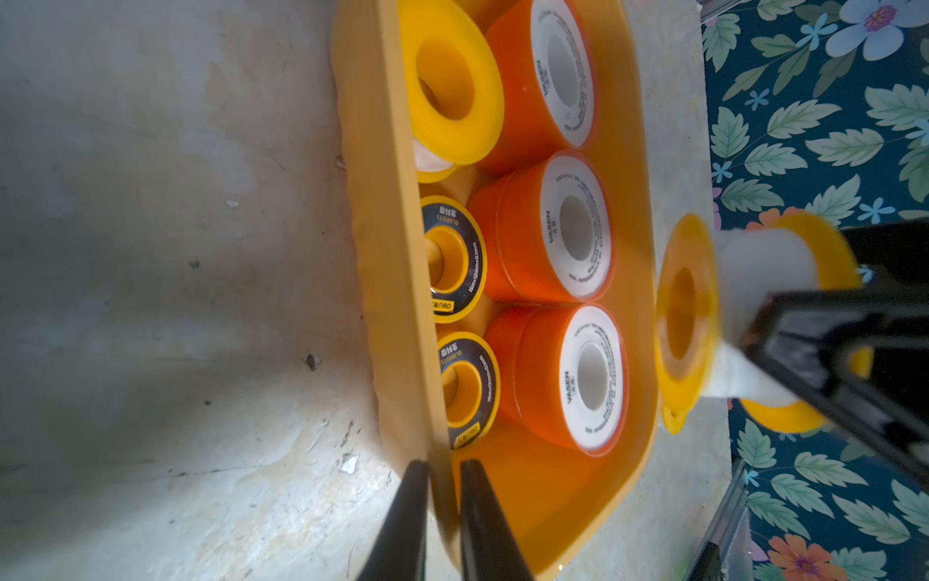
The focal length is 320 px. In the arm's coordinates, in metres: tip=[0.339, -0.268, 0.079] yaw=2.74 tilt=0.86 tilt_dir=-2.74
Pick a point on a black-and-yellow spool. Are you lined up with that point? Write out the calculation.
Black-and-yellow spool: pixel (456, 252)
Spot straight below the gripper: (362, 426)
Error right in the image ≈ 0.028 m
Error up in the image ≈ 0.072 m
Image right, in the arm's axes = (cos(yaw), sin(yaw)) = (cos(2.74), sin(2.74)) = (-0.920, 0.391)
Image up, in the arm's axes = (-sin(yaw), cos(yaw)) = (-0.391, -0.920)
Move = error right × image right + error up × image up = 0.028 × (-0.920, 0.391) + 0.072 × (-0.391, -0.920) = (-0.054, -0.055) m
Goal = tip + move = (0.339, -0.268) + (-0.054, -0.055) = (0.285, -0.323) m
Distance to move = √((-0.054)² + (-0.055)²) = 0.077 m
Lined up (within 0.02 m)? 0.077 ≥ 0.02, so no
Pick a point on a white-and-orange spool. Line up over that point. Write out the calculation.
White-and-orange spool: pixel (537, 43)
Spot straight below the gripper: (362, 426)
Error right in the image ≈ 0.051 m
Error up in the image ≈ 0.157 m
Image right, in the arm's axes = (cos(yaw), sin(yaw)) = (cos(2.74), sin(2.74)) = (-0.920, 0.391)
Image up, in the arm's axes = (-sin(yaw), cos(yaw)) = (-0.391, -0.920)
Move = error right × image right + error up × image up = 0.051 × (-0.920, 0.391) + 0.157 × (-0.391, -0.920) = (-0.108, -0.124) m
Goal = tip + move = (0.339, -0.268) + (-0.108, -0.124) = (0.231, -0.392) m
Distance to move = √((-0.108)² + (-0.124)²) = 0.164 m
Lined up before the move (within 0.02 m)? 0.164 ≥ 0.02, so no
